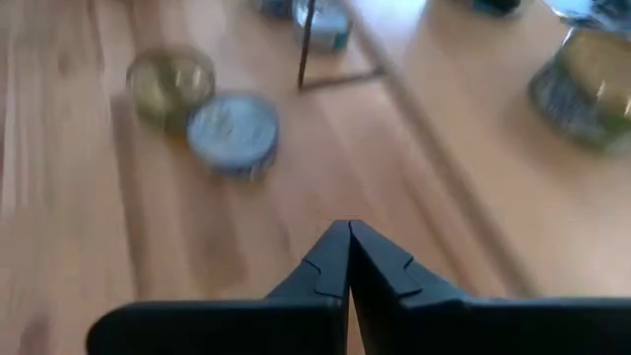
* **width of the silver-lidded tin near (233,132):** 82 mm.
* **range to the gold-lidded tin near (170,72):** 319 mm.
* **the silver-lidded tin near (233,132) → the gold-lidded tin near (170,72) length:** 95 mm.
